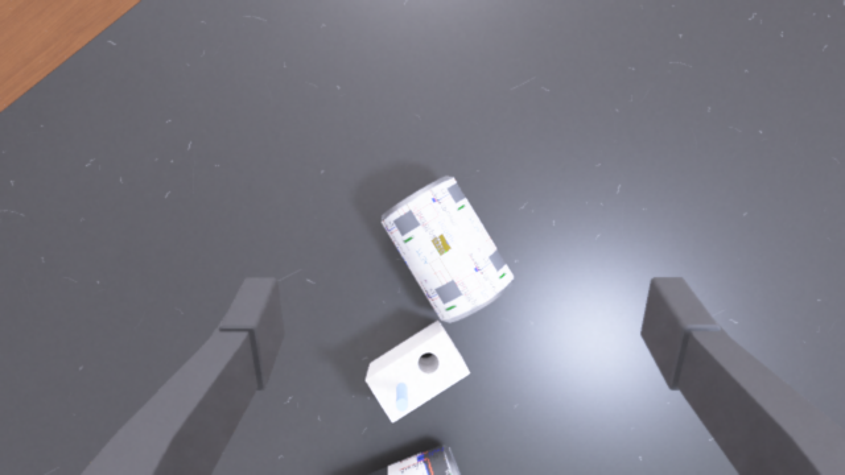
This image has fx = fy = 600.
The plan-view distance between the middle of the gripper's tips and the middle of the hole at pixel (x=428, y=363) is 8.4 cm.
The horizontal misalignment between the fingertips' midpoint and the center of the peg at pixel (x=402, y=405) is 10.5 cm.
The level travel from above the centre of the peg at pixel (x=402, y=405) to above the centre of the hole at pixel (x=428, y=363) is 3.0 cm.
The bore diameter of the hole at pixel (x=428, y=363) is 1.9 cm.
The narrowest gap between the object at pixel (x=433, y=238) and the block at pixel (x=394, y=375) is 0.5 cm.
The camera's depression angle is 88°.
